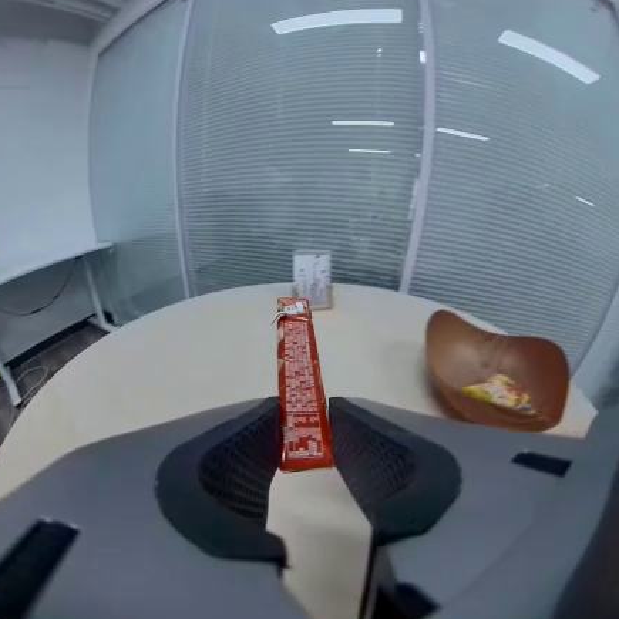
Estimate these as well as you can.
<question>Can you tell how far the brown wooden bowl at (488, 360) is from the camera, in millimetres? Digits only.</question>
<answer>304</answer>
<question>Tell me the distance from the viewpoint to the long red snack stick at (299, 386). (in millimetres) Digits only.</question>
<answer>111</answer>
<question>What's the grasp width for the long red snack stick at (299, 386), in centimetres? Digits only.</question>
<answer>2</answer>
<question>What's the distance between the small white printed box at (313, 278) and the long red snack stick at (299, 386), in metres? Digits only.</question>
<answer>0.42</answer>
